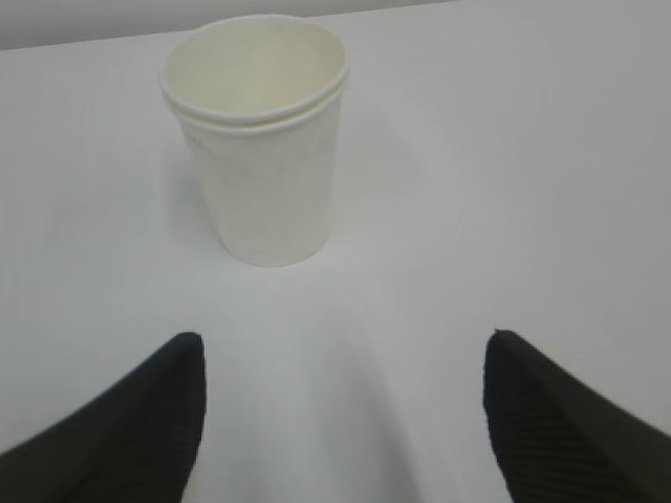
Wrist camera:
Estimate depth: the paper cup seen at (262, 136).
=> 17.0 cm
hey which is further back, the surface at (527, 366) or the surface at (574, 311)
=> the surface at (574, 311)
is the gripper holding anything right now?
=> no, it's empty.
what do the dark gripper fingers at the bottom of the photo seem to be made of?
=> they look like black plastic or rubber.
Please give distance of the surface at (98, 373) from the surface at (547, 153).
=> 24.7 cm
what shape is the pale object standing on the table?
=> it's a tapered cylinder, wider at the top and narrower at the bottom.
